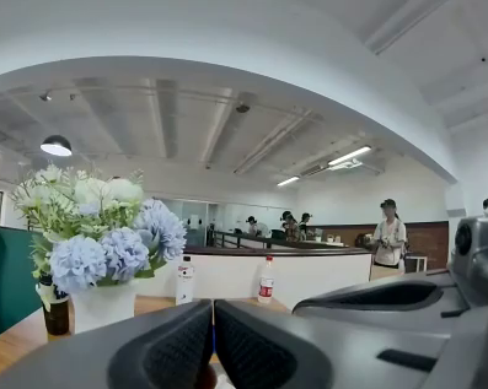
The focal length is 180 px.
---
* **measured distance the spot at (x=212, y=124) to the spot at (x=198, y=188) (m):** 2.01
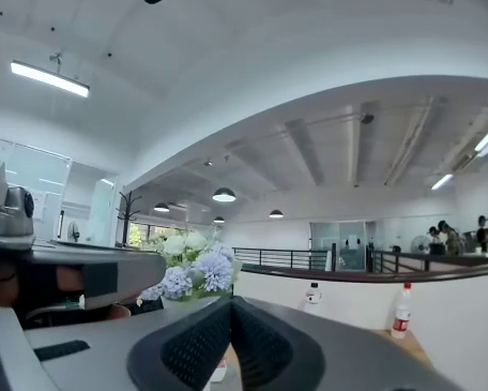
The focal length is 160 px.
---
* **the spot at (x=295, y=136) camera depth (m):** 3.44
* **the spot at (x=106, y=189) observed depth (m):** 2.65
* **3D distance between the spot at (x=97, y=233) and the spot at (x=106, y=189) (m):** 0.91
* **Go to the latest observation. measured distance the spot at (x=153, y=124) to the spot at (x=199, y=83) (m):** 1.21
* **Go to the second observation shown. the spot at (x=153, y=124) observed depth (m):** 2.62
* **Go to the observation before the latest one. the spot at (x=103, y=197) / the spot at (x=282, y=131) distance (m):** 4.20
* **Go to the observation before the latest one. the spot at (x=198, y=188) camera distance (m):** 5.30
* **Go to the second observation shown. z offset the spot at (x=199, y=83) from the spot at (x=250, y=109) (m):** 0.71
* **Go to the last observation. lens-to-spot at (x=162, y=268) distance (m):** 0.12
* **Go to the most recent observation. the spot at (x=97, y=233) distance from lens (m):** 2.41
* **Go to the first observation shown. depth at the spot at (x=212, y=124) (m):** 4.00
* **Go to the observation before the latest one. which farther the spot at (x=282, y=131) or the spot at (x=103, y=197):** spot at (x=282, y=131)
